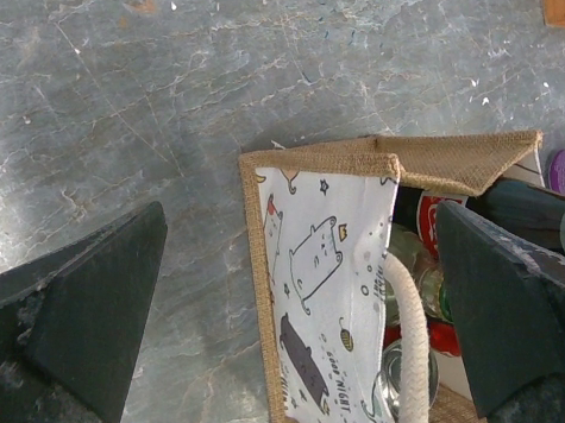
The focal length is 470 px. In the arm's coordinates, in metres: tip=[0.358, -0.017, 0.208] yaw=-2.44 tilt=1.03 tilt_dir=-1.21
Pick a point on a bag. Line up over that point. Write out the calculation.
Bag: at (319, 201)
Spot straight below the gripper: (161, 191)
Offset right in the picture ≈ 0.068 m
Offset up in the picture ≈ -0.004 m
Picture right, in the arm's axes = (cos(yaw), sin(yaw)) = (cos(-2.44), sin(-2.44)) = (-0.764, -0.645)
Picture up, in the arm's axes = (-sin(yaw), cos(yaw)) = (0.645, -0.764)
Move = offset right × picture right + offset up × picture up = 0.068 × (-0.764, -0.645) + (-0.004) × (0.645, -0.764) = (-0.055, -0.041) m
Target = tip + move = (0.358, -0.017) + (-0.055, -0.041) = (0.303, -0.058) m
Length of the move = √((-0.055)² + (-0.041)²) = 0.069 m
Lined up before moving (within 0.02 m)? 0.069 ≥ 0.02, so no
